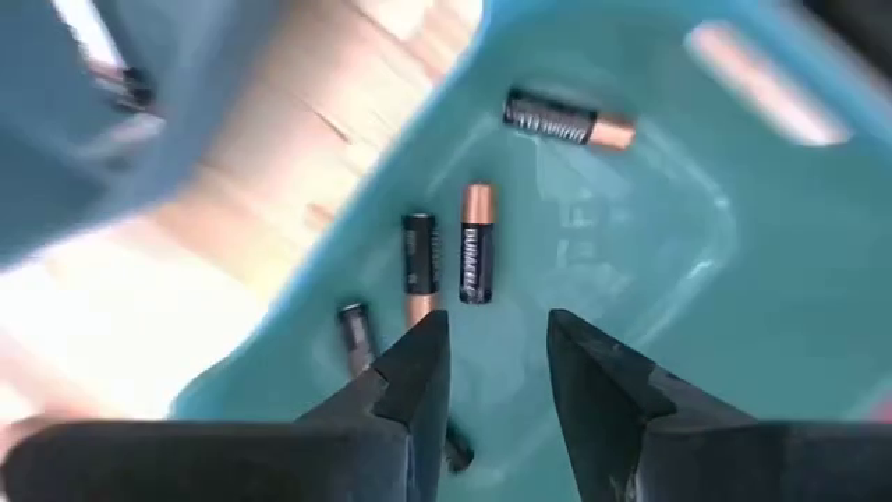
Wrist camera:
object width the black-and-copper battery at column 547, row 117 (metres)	0.012
